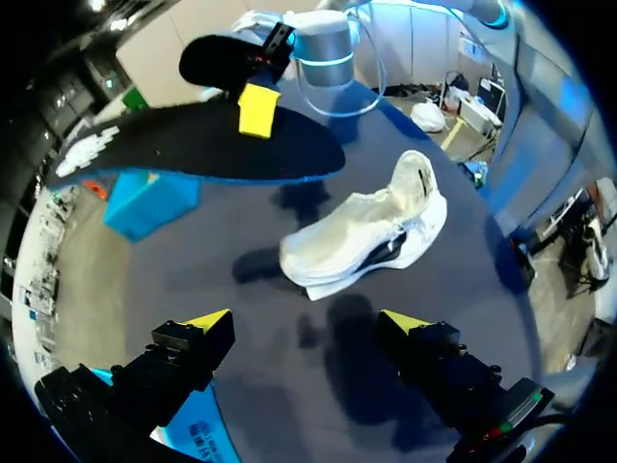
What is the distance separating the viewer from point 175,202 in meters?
0.435

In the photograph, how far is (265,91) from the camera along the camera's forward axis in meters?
0.117

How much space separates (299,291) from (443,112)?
2471 millimetres

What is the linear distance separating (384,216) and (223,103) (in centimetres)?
23.9

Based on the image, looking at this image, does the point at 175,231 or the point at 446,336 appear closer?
the point at 446,336

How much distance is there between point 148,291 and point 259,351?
0.343 m

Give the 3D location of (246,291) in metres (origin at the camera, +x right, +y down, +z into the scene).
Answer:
(-0.108, 0.099, 0.344)

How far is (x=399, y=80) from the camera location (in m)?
1.712

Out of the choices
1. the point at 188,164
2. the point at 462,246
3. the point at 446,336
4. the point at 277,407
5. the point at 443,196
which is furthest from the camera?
the point at 443,196

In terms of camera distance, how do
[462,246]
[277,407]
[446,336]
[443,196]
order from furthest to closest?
1. [443,196]
2. [462,246]
3. [277,407]
4. [446,336]

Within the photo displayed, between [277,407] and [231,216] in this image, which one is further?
[231,216]

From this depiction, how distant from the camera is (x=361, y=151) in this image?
1.447ft

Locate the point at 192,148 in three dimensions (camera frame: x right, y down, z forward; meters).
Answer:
(-0.063, -0.049, 0.092)

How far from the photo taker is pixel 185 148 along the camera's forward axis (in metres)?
0.090

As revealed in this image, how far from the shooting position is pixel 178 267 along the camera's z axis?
0.401 metres

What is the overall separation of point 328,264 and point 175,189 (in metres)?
0.397

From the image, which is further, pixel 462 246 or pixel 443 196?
pixel 443 196

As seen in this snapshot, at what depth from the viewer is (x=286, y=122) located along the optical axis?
0.475ft

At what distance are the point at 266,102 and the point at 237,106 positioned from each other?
0.024 metres

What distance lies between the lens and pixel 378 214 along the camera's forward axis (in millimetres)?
272

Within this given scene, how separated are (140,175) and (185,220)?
410 mm

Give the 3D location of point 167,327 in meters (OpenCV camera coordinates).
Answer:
(-0.056, 0.037, 0.062)

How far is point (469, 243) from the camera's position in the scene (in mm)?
291
